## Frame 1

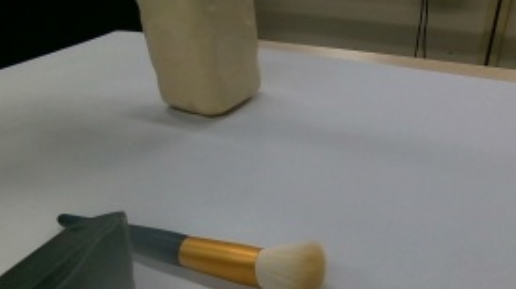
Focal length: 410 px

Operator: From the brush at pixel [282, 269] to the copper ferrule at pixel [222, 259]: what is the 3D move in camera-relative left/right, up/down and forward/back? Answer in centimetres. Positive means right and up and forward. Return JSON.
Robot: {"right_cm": -3.1, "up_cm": 0.1, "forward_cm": 1.9}
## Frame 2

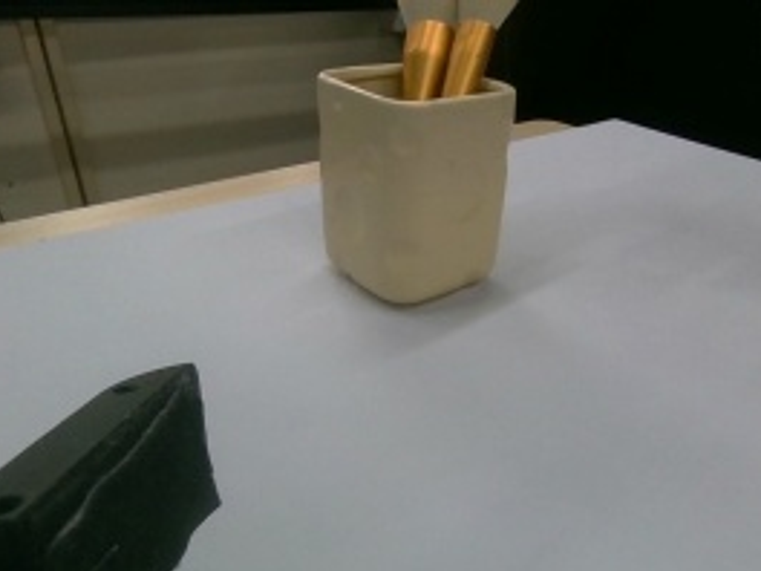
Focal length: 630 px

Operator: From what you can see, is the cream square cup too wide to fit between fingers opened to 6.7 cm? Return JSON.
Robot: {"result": true}
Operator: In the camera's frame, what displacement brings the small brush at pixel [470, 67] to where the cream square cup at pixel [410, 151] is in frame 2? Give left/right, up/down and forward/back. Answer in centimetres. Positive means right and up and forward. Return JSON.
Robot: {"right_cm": -3.0, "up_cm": -5.3, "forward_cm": -3.3}
